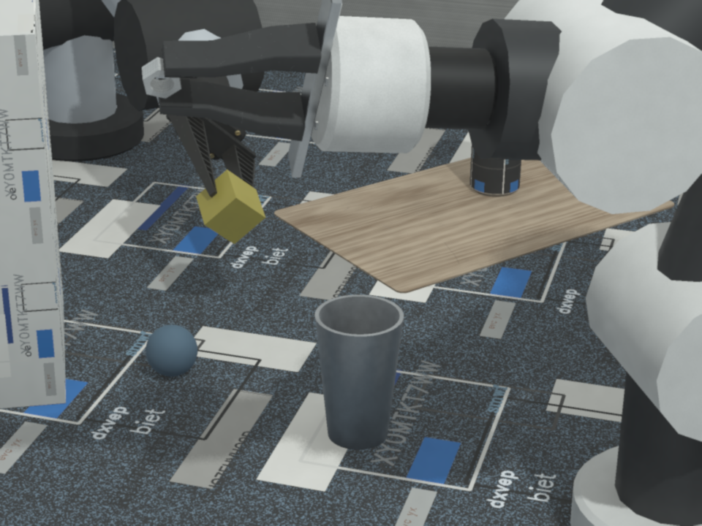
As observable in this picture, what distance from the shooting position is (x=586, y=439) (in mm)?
1184

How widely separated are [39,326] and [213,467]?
0.18 m

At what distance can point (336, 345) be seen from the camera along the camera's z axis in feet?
3.68

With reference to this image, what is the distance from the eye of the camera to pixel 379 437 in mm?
1169

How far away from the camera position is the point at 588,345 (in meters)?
1.32

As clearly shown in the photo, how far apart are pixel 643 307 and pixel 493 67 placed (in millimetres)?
206

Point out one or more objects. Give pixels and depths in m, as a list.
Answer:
- ball (171,350): 1.239 m
- cup (358,367): 1.127 m

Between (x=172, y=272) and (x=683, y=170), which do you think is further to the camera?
(x=172, y=272)

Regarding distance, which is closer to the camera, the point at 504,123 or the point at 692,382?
the point at 504,123

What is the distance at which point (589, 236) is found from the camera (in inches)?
59.84

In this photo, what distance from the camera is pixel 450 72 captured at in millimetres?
852

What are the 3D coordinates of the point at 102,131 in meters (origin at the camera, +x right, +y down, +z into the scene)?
(-0.272, -0.144, 1.675)

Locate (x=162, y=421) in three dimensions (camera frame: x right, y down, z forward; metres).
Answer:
(-0.148, 0.125, 1.201)

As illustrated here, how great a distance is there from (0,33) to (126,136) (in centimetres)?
61.0

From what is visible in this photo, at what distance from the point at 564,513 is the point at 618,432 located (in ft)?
0.40

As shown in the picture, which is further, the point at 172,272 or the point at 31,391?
the point at 172,272

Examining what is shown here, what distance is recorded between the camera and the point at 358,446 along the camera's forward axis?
1.17m

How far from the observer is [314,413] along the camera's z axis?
3.984ft
